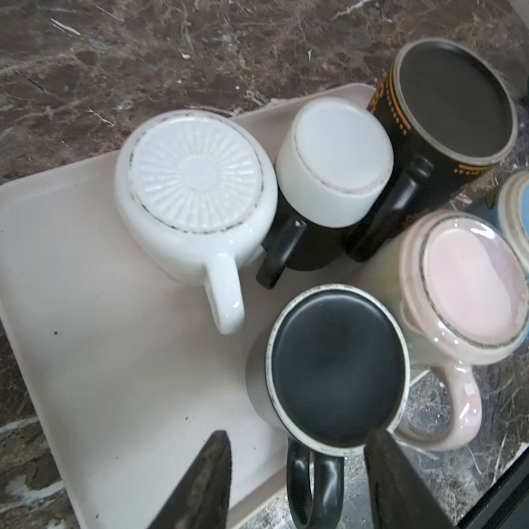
1. If the robot picked up the black mug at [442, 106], which horizontal direction would it need to carry it to reach the tray at [134, 375]?
A) left
B) right
A)
2. Quick one: in the image, is the black mug down or up from the handle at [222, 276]?
A) up
B) down
A)
3. Compared with the tray at [134, 375], is the handle further right or left in the photo?
A) left
B) right
B)
4. In this gripper camera view, is the handle too wide to fit between fingers that open to 0.8cm?
A) Yes
B) No
A)
5. For moving the tray at [134, 375] to the handle, state the direction in the image: up or down.
A) up
B) down
A)
